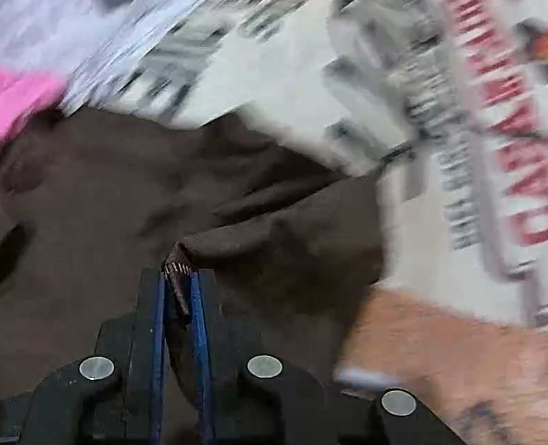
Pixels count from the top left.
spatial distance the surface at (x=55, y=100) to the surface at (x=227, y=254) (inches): 8
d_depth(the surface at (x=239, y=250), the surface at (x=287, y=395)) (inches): 5
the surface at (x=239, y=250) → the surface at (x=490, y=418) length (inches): 6
